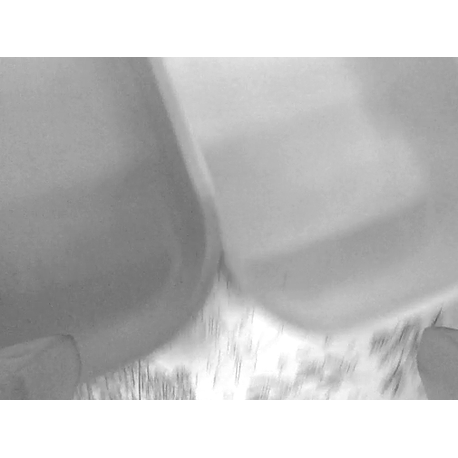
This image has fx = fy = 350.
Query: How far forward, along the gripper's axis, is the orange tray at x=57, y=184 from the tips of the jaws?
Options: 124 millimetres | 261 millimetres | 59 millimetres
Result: 124 millimetres
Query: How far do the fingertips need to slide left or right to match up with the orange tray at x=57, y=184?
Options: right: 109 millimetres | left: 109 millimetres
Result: left: 109 millimetres
